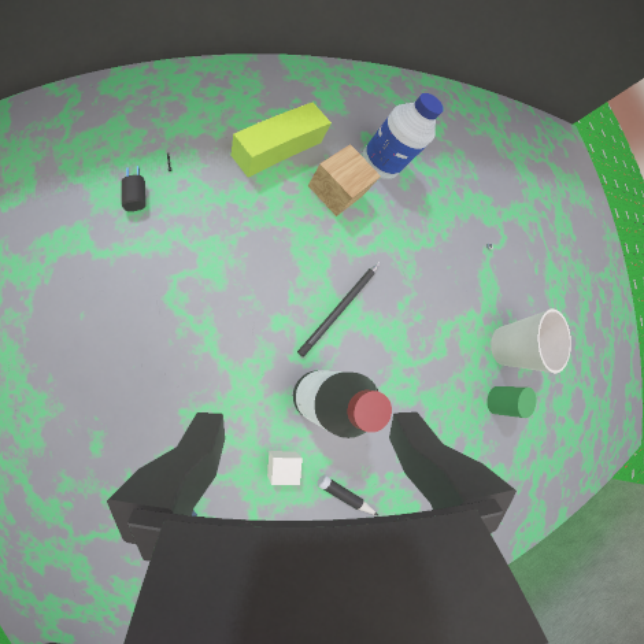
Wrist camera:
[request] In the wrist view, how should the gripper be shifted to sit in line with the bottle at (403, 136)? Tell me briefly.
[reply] The offset is 125 millimeters right and 174 millimeters up.
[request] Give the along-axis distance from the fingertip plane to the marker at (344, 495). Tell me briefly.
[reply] 174 millimeters ahead.
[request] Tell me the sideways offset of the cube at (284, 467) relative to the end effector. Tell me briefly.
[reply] Looks like 10 millimeters left.
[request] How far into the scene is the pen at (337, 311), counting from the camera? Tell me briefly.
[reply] I'd say 378 millimeters.
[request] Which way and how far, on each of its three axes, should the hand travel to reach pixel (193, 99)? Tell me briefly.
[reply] 129 millimeters left, 245 millimeters up and 351 millimeters forward to reach pixel (193, 99).
